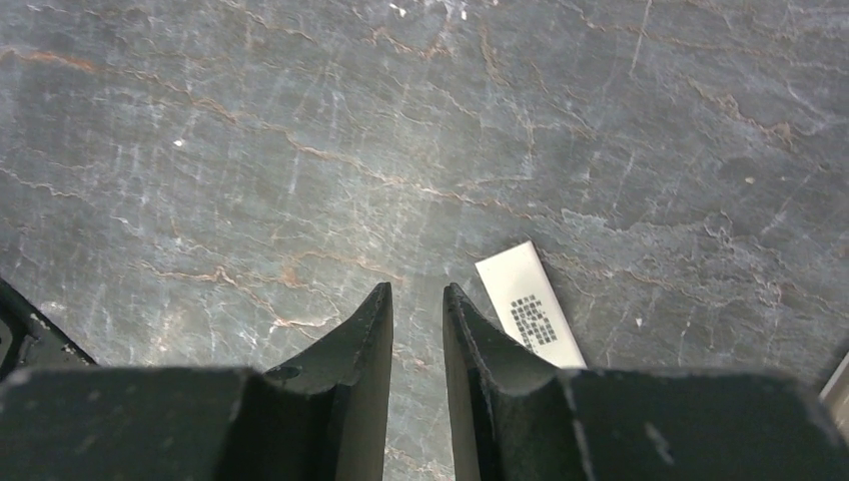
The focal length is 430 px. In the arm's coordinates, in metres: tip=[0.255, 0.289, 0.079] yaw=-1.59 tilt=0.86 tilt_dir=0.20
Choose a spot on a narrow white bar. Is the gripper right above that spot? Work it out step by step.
Narrow white bar: at (517, 285)
Where the gripper would land: (454, 268)
Gap right in the picture: about 0.031 m
Gap up in the picture: about -0.006 m
Picture right, in the arm's axes = (cos(yaw), sin(yaw)) = (cos(-1.59), sin(-1.59)) = (-0.019, -1.000)
Picture up, in the arm's axes = (-sin(yaw), cos(yaw)) = (1.000, -0.019)
Move = gap right * picture right + gap up * picture up = 0.031 * (-0.019, -1.000) + (-0.006) * (1.000, -0.019) = (-0.007, -0.031) m
New position = tip + move = (0.255, 0.289) + (-0.007, -0.031) = (0.248, 0.258) m
Length of the move = sqrt((-0.007)^2 + (-0.031)^2) = 0.032 m
Lined up (within 0.02 m)? 0.032 >= 0.02, so no
